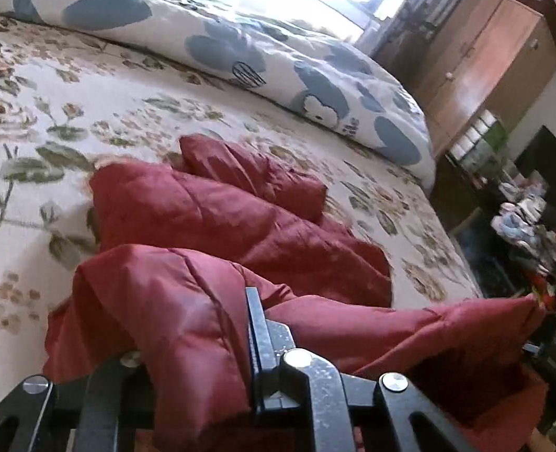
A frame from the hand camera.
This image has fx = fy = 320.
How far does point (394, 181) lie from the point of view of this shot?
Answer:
105.6 centimeters
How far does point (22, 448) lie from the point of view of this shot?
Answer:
3.6 centimeters
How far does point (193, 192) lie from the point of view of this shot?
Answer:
31.9 centimeters
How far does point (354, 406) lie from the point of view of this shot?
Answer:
7.0 centimeters
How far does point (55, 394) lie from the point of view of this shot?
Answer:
5.8 centimeters
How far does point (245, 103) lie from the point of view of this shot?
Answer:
79.8 centimeters
